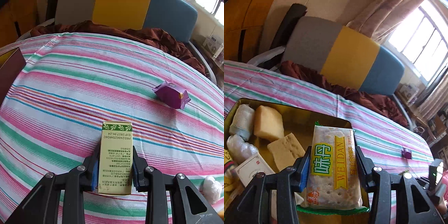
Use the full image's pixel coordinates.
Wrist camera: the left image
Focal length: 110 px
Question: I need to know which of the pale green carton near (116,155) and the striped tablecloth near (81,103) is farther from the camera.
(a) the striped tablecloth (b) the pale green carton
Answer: (a) the striped tablecloth

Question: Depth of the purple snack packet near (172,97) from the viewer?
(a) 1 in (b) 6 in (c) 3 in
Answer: (b) 6 in

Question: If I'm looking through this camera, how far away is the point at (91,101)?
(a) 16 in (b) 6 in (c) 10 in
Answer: (b) 6 in

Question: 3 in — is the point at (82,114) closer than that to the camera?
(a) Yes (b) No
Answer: (b) No

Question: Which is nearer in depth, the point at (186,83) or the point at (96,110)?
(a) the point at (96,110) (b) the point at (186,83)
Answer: (a) the point at (96,110)

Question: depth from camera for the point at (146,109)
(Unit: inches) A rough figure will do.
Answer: 6 in

